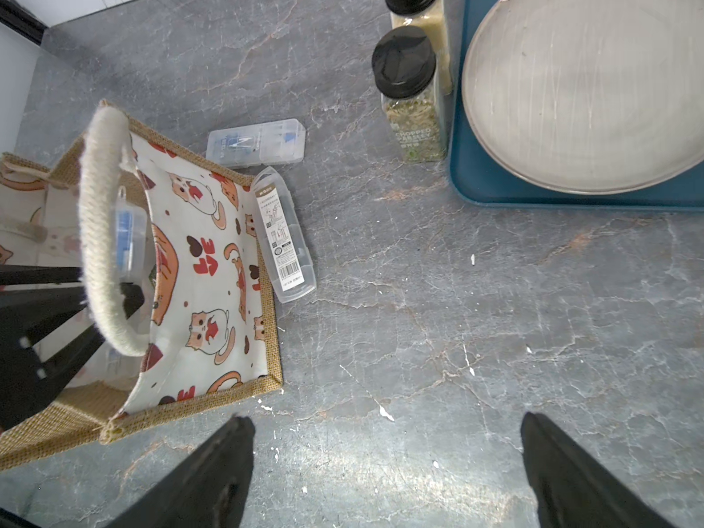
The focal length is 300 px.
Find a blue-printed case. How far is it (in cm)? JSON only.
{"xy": [255, 144], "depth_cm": 33.6}
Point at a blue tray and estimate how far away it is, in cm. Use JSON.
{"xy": [617, 199], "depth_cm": 23.9}
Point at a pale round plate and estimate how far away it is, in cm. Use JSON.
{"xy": [611, 86], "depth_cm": 24.5}
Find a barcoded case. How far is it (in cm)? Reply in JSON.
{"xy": [284, 235], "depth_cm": 31.1}
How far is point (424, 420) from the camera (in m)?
0.258
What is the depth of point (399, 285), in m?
0.283
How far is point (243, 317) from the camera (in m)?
0.275
